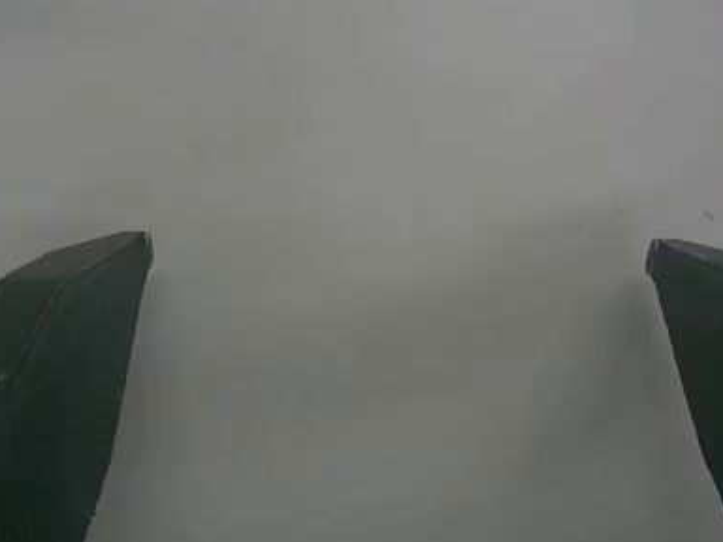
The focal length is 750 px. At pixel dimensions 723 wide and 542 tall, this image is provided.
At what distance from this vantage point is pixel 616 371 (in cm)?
10.2

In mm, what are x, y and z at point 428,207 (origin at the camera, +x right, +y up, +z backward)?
(10, 9, -108)

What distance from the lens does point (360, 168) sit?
0.361 feet

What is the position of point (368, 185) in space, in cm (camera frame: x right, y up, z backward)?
(0.1, 1.3, -11.0)

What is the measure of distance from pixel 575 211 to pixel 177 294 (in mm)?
58

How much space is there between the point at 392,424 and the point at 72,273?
0.047m

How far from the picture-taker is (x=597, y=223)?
107 mm

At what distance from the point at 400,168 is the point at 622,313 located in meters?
0.037

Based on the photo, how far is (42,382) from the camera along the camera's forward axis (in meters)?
0.068

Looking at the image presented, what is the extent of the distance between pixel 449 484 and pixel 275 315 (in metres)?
0.032

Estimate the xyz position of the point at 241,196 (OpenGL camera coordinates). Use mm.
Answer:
(-18, 11, -110)

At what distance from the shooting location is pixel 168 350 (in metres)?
0.104

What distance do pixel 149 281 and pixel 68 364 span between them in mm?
35

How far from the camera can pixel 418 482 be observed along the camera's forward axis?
0.100 m

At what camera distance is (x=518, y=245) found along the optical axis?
0.349ft

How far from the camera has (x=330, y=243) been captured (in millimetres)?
108

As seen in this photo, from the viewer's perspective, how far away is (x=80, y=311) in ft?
0.250

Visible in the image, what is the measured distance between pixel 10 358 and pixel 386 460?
52mm
